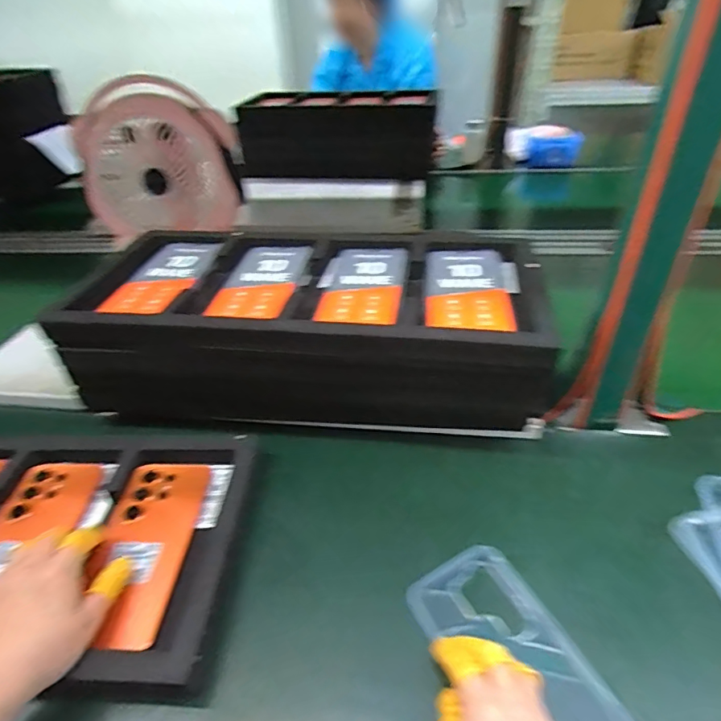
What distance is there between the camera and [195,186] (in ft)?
2.76

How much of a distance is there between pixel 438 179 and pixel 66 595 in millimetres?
1208

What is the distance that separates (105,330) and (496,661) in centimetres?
42.7

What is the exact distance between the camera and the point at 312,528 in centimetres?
44.4

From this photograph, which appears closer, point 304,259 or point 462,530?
point 462,530

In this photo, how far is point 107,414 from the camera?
0.56 meters

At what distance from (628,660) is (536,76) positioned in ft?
7.06

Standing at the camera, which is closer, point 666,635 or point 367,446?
point 666,635

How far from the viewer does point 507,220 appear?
1.34 m

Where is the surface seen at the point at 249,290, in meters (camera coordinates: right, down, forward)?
(-0.119, -0.076, 0.526)

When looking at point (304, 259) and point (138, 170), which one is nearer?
point (304, 259)

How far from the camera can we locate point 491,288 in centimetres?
49.6

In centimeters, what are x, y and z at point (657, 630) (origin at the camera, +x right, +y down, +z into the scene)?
(22.5, 20.5, 37.1)

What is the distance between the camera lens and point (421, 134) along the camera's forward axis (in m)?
1.23

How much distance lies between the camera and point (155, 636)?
36.3cm

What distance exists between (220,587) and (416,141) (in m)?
1.15

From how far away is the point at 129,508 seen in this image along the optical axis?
45.0 cm

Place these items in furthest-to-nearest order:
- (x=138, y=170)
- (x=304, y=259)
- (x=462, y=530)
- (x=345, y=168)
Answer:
(x=345, y=168) > (x=138, y=170) > (x=304, y=259) > (x=462, y=530)

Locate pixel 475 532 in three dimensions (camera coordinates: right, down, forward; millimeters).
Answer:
(104, 155, 441)

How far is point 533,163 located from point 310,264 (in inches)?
39.55

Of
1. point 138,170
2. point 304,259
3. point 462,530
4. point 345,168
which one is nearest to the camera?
point 462,530

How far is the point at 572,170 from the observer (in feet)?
4.19

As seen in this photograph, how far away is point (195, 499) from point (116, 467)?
4.02 inches
